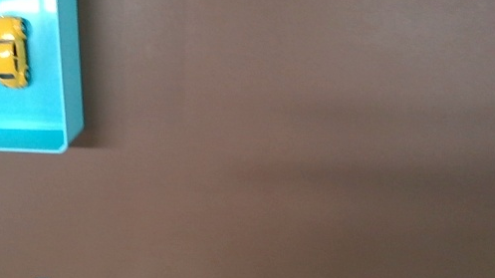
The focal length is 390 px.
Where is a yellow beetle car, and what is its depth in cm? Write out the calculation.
Pixel: (8, 57)
Edges: (6, 16), (10, 86)
Apparent size = sqrt((10 - 6)^2 + (86 - 16)^2) = 70 px
True size ≈ 10.3 cm
Depth = focal length * true size / apparent size = 390 * 10.3 / 70 = 57.4 cm
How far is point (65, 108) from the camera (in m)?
0.54
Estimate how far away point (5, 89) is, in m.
0.61
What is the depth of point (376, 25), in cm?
56.1
